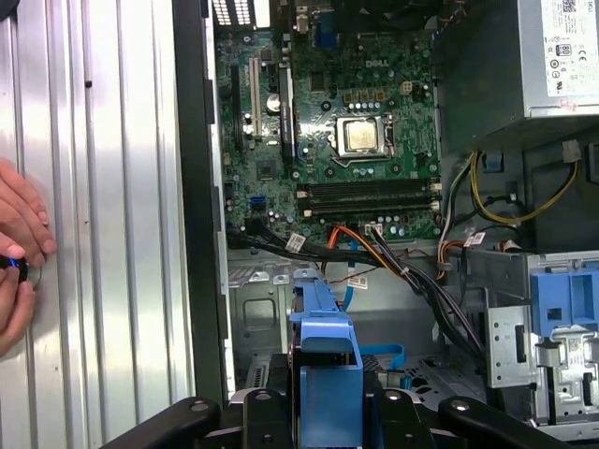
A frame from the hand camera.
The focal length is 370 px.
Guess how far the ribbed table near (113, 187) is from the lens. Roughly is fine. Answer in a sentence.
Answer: The photo places the ribbed table near (113, 187) at a depth of 432 mm.
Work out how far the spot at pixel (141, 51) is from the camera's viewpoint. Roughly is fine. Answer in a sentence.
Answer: The distance between the camera and the spot at pixel (141, 51) comes out to 436 mm.
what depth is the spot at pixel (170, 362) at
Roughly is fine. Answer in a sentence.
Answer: The distance between the camera and the spot at pixel (170, 362) comes out to 433 mm.
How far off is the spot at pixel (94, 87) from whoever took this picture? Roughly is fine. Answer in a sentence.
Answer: Along the camera's viewing axis, the spot at pixel (94, 87) is 433 mm out.
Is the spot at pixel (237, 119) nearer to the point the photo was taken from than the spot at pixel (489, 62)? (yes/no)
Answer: no
